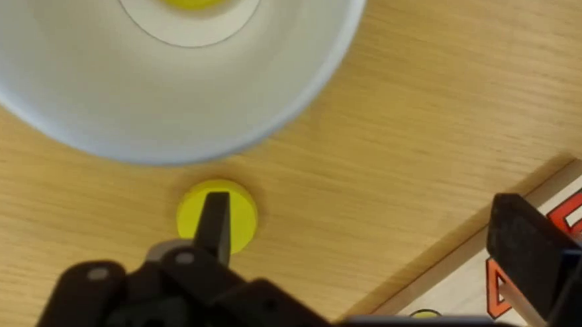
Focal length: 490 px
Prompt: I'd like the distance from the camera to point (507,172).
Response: roughly 23.8 cm

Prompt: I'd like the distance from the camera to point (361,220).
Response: roughly 23.7 cm

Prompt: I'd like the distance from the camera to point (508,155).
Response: roughly 23.5 cm

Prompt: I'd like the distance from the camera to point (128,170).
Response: roughly 21.5 cm

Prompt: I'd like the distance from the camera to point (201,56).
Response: roughly 18.3 cm

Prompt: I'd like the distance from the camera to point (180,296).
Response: roughly 10.8 cm

